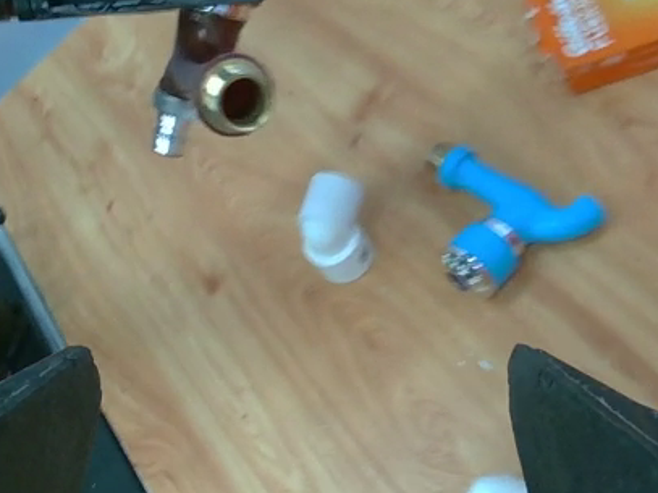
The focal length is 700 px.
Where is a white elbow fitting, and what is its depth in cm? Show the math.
Position in the image: (338, 249)
Opposite edges: (328, 171), (341, 282)
Apparent size = √((341 − 328)² + (282 − 171)²) = 112 px
True size ≈ 6.9 cm
Depth = focal length × true size / apparent size = 700 × 6.9 / 112 = 43.1 cm
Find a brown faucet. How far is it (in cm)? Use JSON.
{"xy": [214, 89], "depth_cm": 22.7}
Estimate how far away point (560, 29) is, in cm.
43.0
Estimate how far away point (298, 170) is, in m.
0.497
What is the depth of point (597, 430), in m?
0.104
